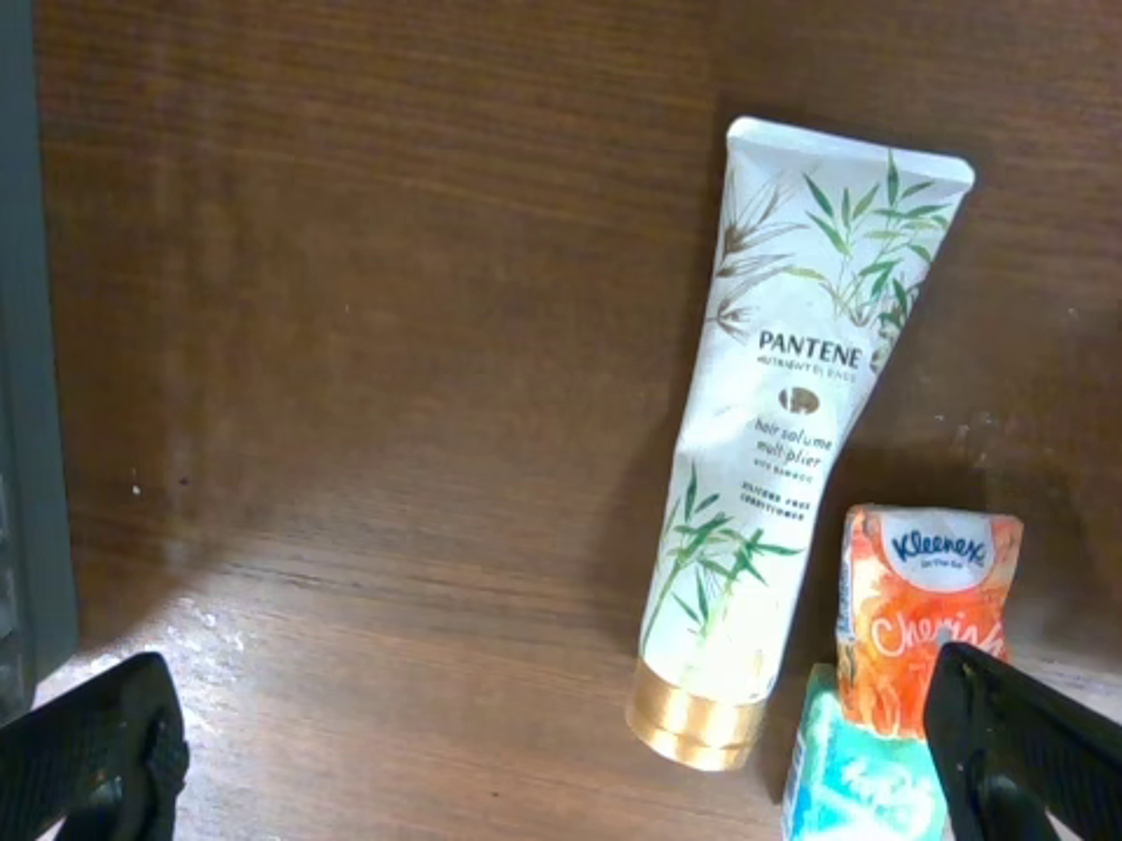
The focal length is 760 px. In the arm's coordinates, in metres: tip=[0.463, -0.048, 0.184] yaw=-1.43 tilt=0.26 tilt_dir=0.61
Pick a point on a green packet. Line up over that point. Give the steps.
Green packet: at (866, 786)
Spot straight below the gripper: (618, 401)
Gap right in the image ≈ 0.094 m
Gap up in the image ≈ -0.135 m
Image right, in the arm's axes = (cos(yaw), sin(yaw)) = (cos(-1.43), sin(-1.43)) = (0.140, -0.990)
Image up, in the arm's axes = (-sin(yaw), cos(yaw)) = (0.990, 0.140)
Move = gap right · image right + gap up · image up = 0.094 · (0.140, -0.990) + (-0.135) · (0.990, 0.140) = (-0.120, -0.112) m
Target = tip + move = (0.463, -0.048) + (-0.120, -0.112) = (0.343, -0.160) m
Distance to move = √((-0.120)² + (-0.112)²) = 0.164 m
Already lined up (within 0.02 m)? 0.164 ≥ 0.02, so no
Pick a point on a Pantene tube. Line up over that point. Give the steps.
Pantene tube: at (840, 206)
Spot straight below the gripper: (618, 401)
Gap right in the image ≈ 0.067 m
Gap up in the image ≈ 0.068 m
Image right, in the arm's axes = (cos(yaw), sin(yaw)) = (cos(-1.43), sin(-1.43)) = (0.140, -0.990)
Image up, in the arm's axes = (-sin(yaw), cos(yaw)) = (0.990, 0.140)
Move = gap right · image right + gap up · image up = 0.067 · (0.140, -0.990) + 0.068 · (0.990, 0.140) = (0.077, -0.057) m
Target = tip + move = (0.463, -0.048) + (0.077, -0.057) = (0.540, -0.105) m
Distance to move = √(0.077² + (-0.057)²) = 0.096 m
Already lined up (within 0.02 m)? 0.096 ≥ 0.02, so no
